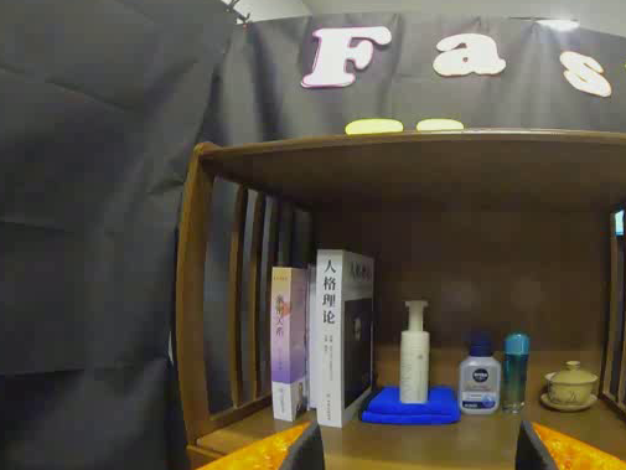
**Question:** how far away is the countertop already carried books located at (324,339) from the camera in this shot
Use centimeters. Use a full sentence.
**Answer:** Seen from the camera, the countertop already carried books located at (324,339) lie at a depth of 50.2 cm.

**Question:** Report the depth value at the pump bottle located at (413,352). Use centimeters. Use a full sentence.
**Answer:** The scene depth at the pump bottle located at (413,352) is 55.7 cm.

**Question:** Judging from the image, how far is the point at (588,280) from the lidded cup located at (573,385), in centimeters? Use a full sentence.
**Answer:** Measured point to point, the point at (588,280) and the lidded cup located at (573,385) are 21.4 cm apart.

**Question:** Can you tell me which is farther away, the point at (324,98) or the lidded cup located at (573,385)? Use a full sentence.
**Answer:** Comparing the lidded cup located at (573,385) and the point at (324,98), the more distant object is the point at (324,98).

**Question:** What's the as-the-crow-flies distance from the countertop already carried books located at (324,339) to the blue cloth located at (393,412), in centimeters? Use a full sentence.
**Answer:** The distance from the countertop already carried books located at (324,339) to the blue cloth located at (393,412) is 15.1 cm.

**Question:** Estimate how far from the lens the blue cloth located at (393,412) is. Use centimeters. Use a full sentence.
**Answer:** Measured from the camera, the blue cloth located at (393,412) is 49.2 cm away.

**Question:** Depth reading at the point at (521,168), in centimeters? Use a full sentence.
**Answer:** From where the picture was taken, the point at (521,168) is about 41.1 cm away.

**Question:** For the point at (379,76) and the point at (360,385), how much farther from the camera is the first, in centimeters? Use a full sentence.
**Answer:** Relative to the camera, the point at (379,76) is deeper than the point at (360,385) by 60.3 cm.

